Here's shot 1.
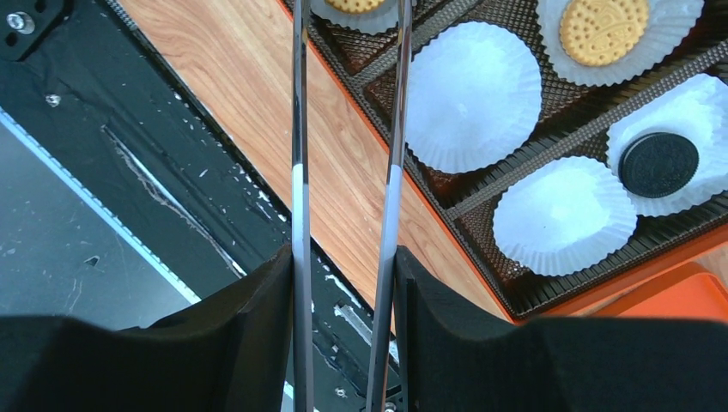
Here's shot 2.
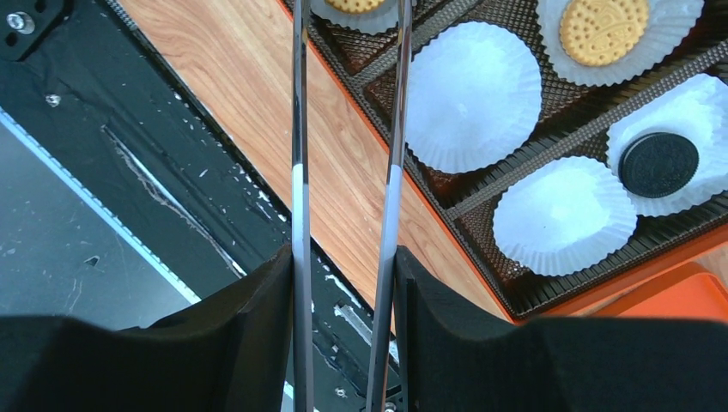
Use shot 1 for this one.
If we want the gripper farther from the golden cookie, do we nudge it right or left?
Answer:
left
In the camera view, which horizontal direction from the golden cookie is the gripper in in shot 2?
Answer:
left
